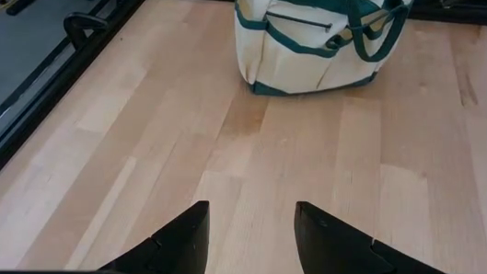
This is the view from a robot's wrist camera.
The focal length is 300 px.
> Determine how far the end effector tips are from the green handle strap at (400,12).
30.7 cm
> Looking down the gripper's axis, how far ahead of the tips is the bag at (316,39)?
23.9 cm
> so is the bag at (316,39) left of the tool tip or what
(yes/no)
no
> by how far is the bag at (316,39) above or below the gripper axis in the wrist cam image
up: 7.1 cm
